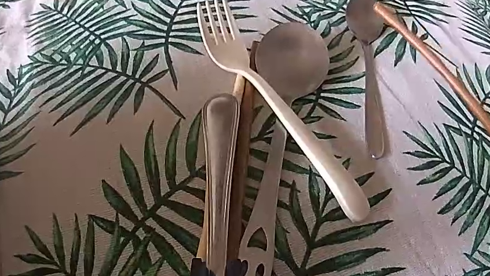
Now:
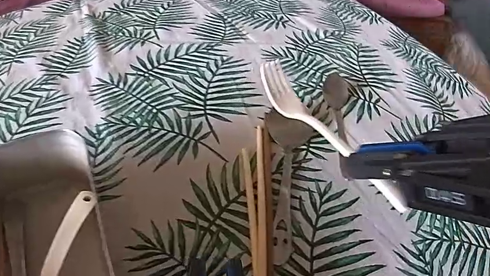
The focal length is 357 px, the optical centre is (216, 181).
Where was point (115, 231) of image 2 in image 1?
[5, 229]
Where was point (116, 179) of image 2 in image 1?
[22, 146]
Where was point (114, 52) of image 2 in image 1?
out of view
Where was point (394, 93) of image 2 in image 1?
[445, 30]
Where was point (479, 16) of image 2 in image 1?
moved
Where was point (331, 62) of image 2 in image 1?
out of view
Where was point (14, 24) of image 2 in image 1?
out of view
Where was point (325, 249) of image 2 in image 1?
out of view
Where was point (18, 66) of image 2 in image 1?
out of view
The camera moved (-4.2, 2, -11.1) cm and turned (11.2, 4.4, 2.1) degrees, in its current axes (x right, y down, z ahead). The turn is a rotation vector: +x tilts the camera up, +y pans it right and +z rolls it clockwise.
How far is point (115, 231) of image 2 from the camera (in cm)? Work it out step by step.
In image 1: (5, 229)
Lens distortion: too large to triangulate
Estimated depth ≈ 25.0 cm
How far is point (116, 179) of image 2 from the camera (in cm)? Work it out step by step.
In image 1: (22, 146)
Lens distortion: too large to triangulate
Estimated depth ≈ 28.2 cm
